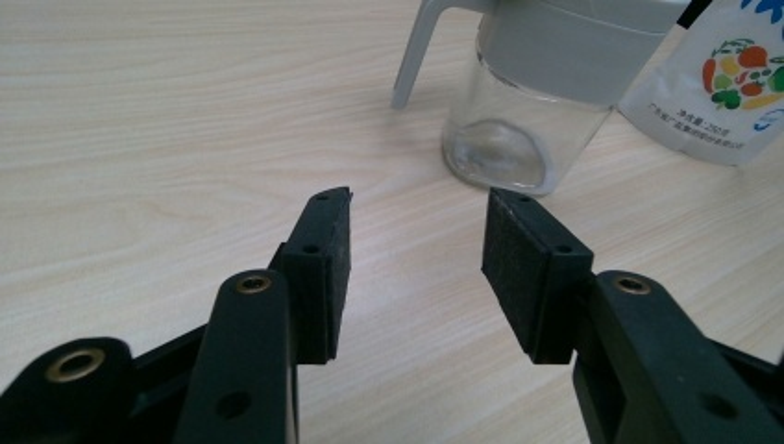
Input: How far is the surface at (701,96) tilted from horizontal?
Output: 86°
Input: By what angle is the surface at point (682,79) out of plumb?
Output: 2°
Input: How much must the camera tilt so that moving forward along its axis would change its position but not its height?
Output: 49°
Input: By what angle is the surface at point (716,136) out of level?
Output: 82°
